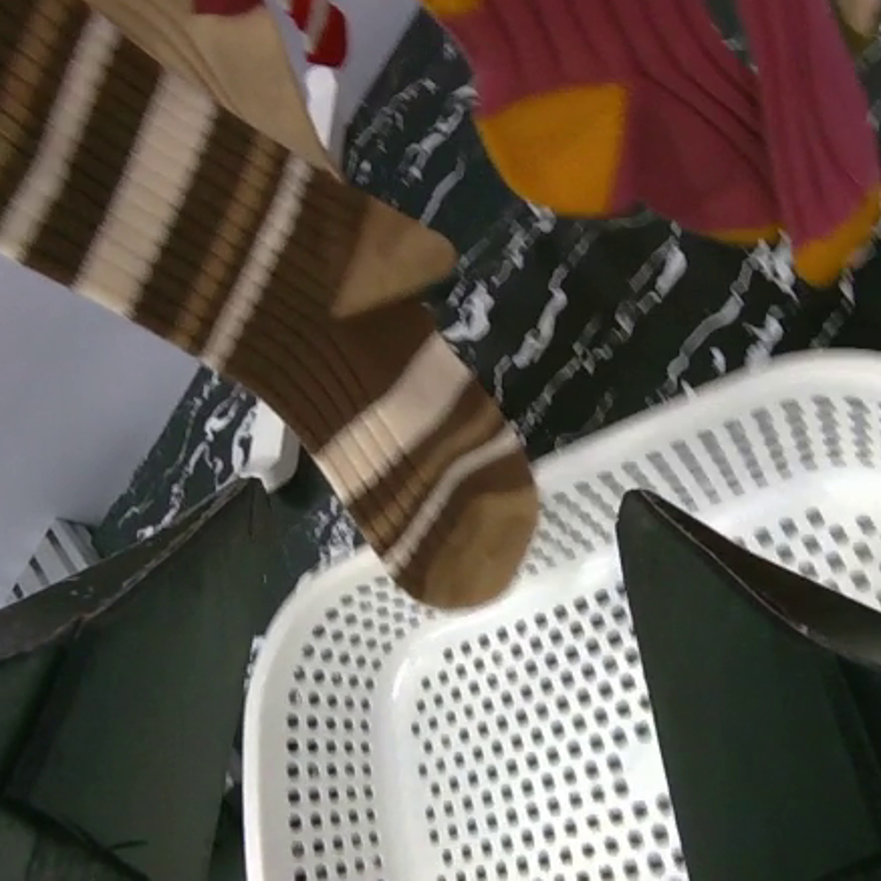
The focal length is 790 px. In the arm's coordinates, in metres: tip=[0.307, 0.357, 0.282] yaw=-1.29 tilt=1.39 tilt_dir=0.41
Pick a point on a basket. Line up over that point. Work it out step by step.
Basket: at (424, 744)
Going straight down, the gripper lands at: (779, 679)
Gap right in the image: about -0.188 m
Gap up in the image: about -0.018 m
Image right, in the arm's axes = (cos(yaw), sin(yaw)) = (cos(-1.29), sin(-1.29)) = (0.277, -0.961)
Image up, in the arm's axes = (-sin(yaw), cos(yaw)) = (0.961, 0.277)
Move = gap right * image right + gap up * image up = -0.188 * (0.277, -0.961) + (-0.018) * (0.961, 0.277) = (-0.069, 0.176) m
Goal = tip + move = (0.307, 0.357) + (-0.069, 0.176) = (0.238, 0.533) m
Length of the move = sqrt((-0.069)^2 + 0.176^2) = 0.189 m
Lined up to begin with (within 0.02 m)? 0.189 >= 0.02, so no
